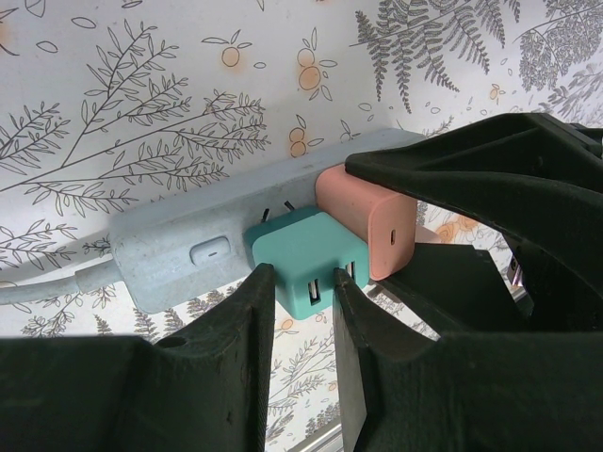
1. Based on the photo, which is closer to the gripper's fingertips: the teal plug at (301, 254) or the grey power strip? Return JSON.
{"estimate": "teal plug"}
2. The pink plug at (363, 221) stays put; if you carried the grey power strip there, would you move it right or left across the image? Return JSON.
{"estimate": "right"}
